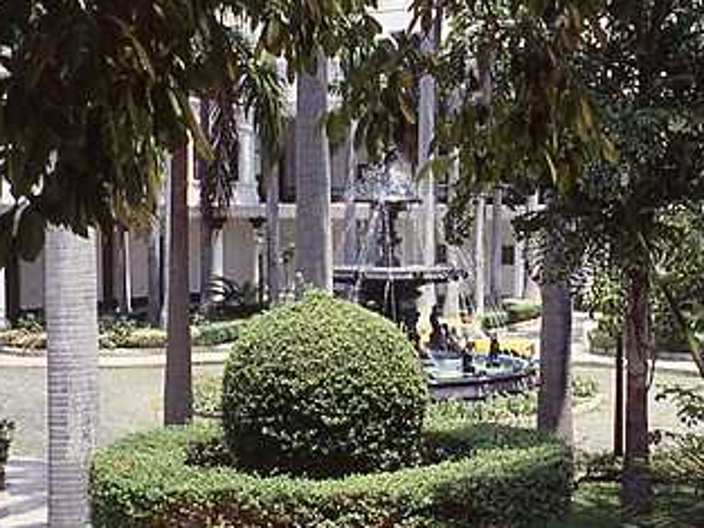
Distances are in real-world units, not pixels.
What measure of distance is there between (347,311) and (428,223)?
21254 mm

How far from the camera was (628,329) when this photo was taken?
1202 cm

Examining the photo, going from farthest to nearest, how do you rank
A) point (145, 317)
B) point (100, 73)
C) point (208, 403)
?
point (145, 317)
point (208, 403)
point (100, 73)

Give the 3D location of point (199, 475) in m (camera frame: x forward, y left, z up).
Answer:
(8.82, 0.95, -1.32)

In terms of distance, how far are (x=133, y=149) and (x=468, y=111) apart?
1681 mm

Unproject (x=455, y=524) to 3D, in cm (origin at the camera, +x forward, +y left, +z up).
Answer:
(849, -63, -158)

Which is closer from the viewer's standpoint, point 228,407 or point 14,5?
point 14,5

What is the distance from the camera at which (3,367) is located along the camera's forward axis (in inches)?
1126

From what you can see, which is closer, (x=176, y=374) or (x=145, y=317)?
(x=176, y=374)

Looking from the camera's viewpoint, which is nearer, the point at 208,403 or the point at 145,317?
the point at 208,403

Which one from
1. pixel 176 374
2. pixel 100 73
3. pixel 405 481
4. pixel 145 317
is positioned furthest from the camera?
pixel 145 317

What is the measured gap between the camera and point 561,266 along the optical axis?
460 inches

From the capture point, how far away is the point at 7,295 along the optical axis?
118 ft

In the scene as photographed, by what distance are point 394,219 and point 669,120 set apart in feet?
66.0

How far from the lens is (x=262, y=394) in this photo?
918 centimetres

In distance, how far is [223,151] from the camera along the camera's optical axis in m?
29.9

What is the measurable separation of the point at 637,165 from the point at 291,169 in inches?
1258

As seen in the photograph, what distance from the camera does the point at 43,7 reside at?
11.4 ft

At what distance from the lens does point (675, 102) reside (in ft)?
36.9

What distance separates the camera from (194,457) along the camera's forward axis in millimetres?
10163

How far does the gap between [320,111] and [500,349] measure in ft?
41.3

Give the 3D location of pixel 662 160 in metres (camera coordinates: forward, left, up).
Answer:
(11.51, -2.54, 0.85)

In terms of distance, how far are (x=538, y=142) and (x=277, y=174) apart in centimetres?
3284
